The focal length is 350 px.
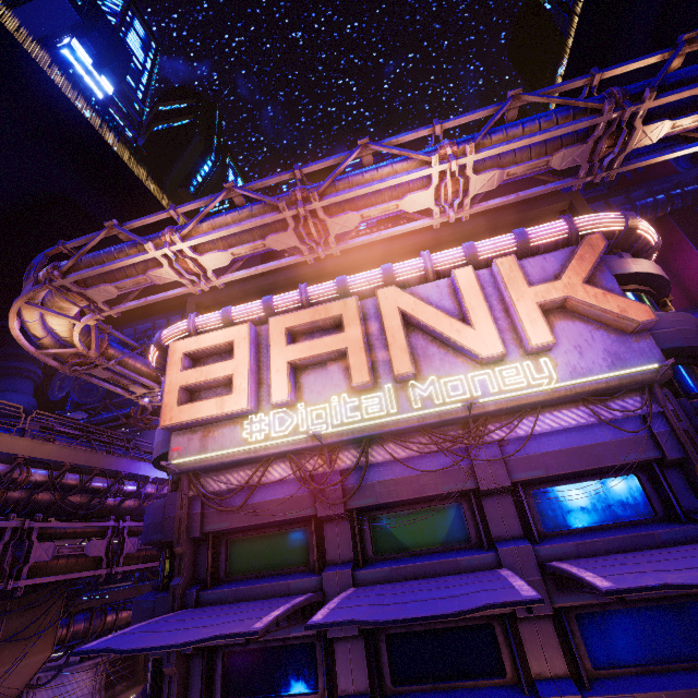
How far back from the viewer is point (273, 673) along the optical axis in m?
10.1

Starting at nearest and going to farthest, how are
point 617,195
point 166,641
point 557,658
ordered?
1. point 166,641
2. point 557,658
3. point 617,195

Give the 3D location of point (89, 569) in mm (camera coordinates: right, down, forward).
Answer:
(-13267, 11312, 17875)

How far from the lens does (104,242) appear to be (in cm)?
6488

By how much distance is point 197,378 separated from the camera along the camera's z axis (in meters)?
12.3

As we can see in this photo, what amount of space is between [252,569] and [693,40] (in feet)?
69.7

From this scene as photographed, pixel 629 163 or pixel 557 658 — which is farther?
pixel 629 163

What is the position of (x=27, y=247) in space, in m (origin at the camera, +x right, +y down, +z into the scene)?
(-50.13, -15.92, 54.47)

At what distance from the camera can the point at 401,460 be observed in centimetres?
1116

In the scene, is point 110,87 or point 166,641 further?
point 110,87

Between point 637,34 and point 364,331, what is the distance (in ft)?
235

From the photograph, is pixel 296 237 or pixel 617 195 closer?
pixel 296 237

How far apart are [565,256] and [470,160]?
4.54 metres

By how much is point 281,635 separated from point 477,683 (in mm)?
5274

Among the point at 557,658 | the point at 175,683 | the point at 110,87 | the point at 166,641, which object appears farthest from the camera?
the point at 110,87

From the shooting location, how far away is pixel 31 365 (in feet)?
152

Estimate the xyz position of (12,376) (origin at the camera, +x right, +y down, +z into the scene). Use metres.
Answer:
(-42.84, 3.54, 44.44)

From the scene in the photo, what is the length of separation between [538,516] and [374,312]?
26.4ft

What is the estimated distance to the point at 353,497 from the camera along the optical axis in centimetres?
1102

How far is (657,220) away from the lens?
44.4 metres

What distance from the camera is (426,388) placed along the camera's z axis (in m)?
10.9

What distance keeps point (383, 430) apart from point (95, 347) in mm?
15615

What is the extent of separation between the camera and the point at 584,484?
10336mm
